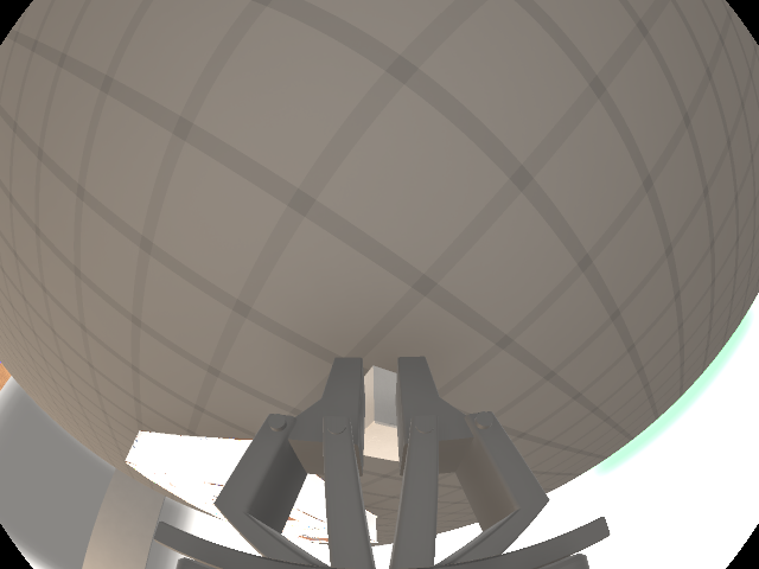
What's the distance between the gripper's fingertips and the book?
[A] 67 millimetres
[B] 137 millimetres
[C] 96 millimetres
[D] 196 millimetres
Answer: B
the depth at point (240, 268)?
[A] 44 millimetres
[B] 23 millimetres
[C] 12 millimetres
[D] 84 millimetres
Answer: D
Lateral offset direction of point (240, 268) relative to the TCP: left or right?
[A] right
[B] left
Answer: B
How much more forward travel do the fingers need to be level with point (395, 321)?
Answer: 15 millimetres
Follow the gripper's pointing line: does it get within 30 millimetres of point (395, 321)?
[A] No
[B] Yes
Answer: B
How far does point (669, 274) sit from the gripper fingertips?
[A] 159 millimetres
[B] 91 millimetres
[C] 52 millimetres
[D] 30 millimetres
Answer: A
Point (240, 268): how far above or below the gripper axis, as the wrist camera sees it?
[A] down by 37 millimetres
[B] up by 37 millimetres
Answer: B
